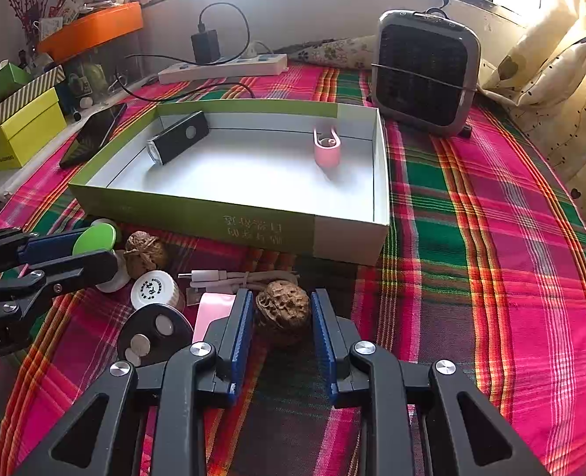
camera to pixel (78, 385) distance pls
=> 10.1 cm.
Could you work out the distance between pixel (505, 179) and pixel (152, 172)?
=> 34.9 cm.
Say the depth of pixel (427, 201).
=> 18.9 cm.
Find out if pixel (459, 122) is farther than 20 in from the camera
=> No.
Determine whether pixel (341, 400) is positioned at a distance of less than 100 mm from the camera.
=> Yes.
